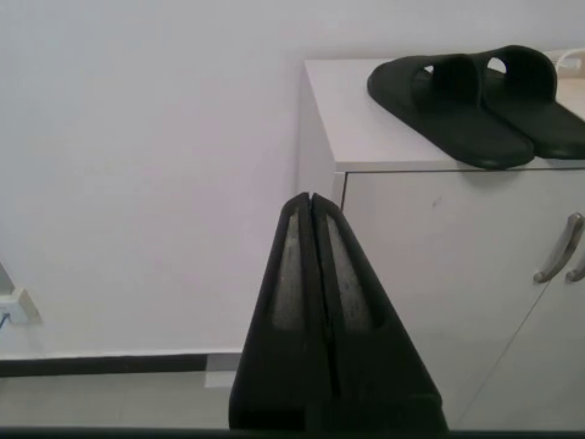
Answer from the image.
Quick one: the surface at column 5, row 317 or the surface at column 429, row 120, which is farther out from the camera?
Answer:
surface at column 5, row 317
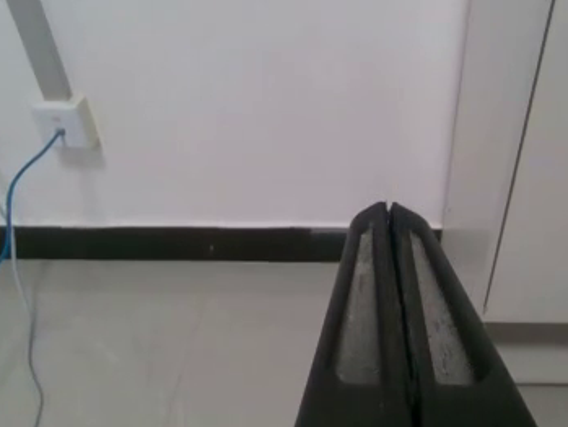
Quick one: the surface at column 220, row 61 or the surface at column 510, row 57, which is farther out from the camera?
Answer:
surface at column 220, row 61
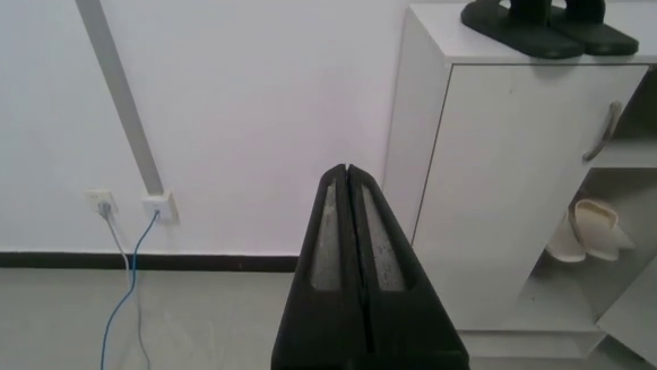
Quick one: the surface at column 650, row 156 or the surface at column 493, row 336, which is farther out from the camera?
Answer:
surface at column 493, row 336
